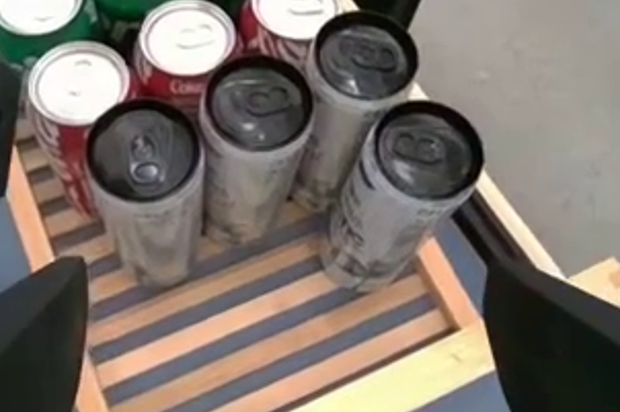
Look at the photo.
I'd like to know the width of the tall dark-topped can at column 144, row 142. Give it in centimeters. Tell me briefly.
About 5.2cm across.
